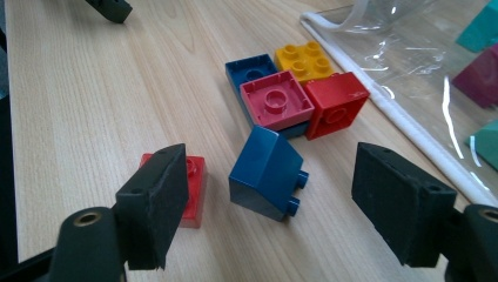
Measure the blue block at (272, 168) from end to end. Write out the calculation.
Actual size ≈ 3.8 cm
Opposite edges: (255, 210), (285, 140)
Size in pixels = sqrt((285 - 255)^2 + (210 - 140)^2) = 76 px
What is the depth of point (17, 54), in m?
0.19
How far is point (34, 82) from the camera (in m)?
0.18
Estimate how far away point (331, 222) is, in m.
0.13
